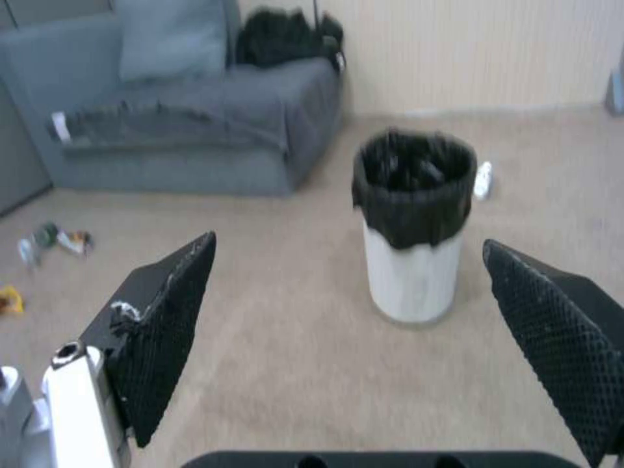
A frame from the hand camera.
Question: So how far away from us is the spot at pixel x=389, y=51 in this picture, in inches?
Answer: 63.2 inches

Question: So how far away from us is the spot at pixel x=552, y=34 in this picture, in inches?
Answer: 54.0 inches

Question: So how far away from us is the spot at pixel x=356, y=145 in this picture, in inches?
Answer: 58.4 inches

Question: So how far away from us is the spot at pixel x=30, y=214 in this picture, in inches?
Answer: 58.5 inches

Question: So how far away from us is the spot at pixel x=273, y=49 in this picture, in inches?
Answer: 60.4 inches

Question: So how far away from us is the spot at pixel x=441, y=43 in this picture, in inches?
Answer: 59.9 inches

